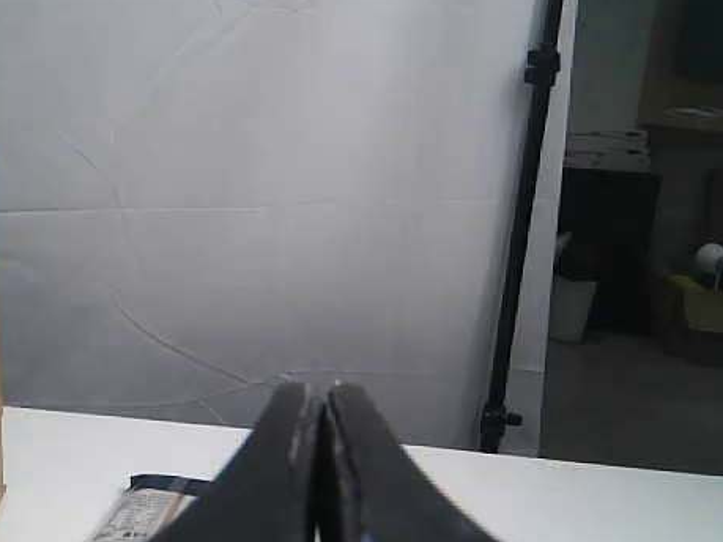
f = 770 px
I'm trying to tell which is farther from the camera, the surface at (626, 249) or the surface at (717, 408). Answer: surface at (626, 249)
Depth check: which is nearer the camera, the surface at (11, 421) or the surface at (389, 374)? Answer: surface at (11, 421)
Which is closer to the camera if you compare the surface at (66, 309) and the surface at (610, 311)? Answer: surface at (66, 309)
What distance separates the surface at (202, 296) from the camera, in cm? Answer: 93.9
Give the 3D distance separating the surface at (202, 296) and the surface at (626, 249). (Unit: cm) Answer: 307.5
